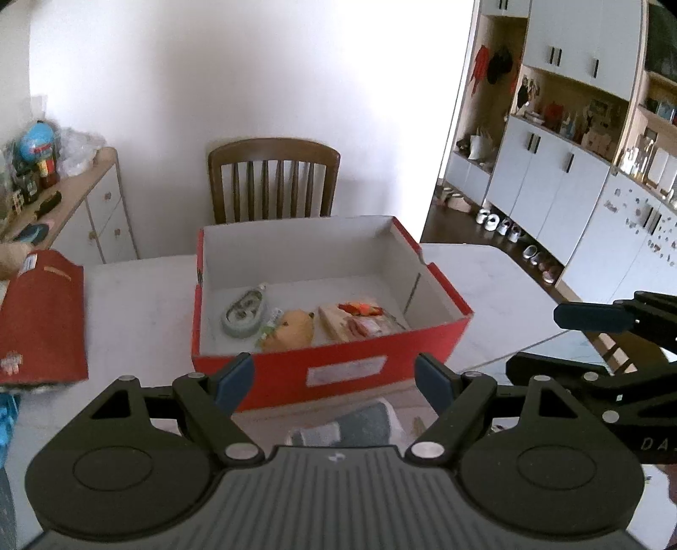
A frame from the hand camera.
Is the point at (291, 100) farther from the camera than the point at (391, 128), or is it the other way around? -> point at (391, 128)
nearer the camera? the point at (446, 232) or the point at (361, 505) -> point at (361, 505)
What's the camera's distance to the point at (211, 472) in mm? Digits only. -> 51
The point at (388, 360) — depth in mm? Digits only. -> 317
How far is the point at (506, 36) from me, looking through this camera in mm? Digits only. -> 1944
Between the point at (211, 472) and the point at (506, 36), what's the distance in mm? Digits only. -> 3409
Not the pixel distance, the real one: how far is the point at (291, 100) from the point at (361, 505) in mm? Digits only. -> 1125
